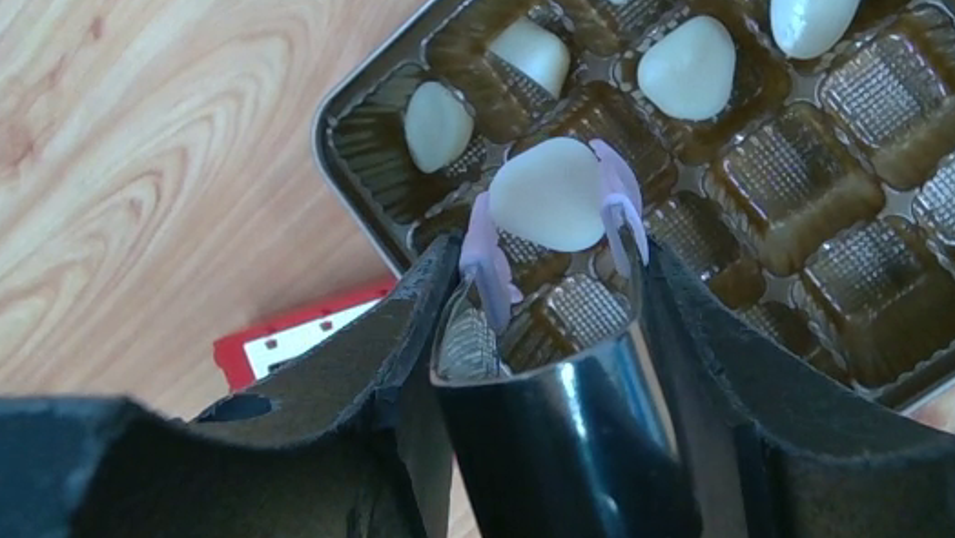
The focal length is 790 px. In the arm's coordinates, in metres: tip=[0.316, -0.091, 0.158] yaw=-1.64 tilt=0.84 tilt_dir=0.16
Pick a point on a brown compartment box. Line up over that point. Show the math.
Brown compartment box: pixel (888, 206)
Going straight down, the gripper lands at: (645, 181)
Error right in the image: about 0.081 m
Error up in the image: about -0.005 m
Image right, in the arm's axes = (cos(yaw), sin(yaw)) = (cos(-1.64), sin(-1.64)) = (-0.069, -0.998)
Image up, in the arm's axes = (-sin(yaw), cos(yaw)) = (0.998, -0.069)
Move = error right * image right + error up * image up = 0.081 * (-0.069, -0.998) + (-0.005) * (0.998, -0.069) = (-0.011, -0.080) m
New position = tip + move = (0.316, -0.091) + (-0.011, -0.080) = (0.305, -0.171) m
Distance to move = sqrt((-0.011)^2 + (-0.080)^2) = 0.081 m
Already lined up (within 0.02 m)? 0.081 >= 0.02, so no
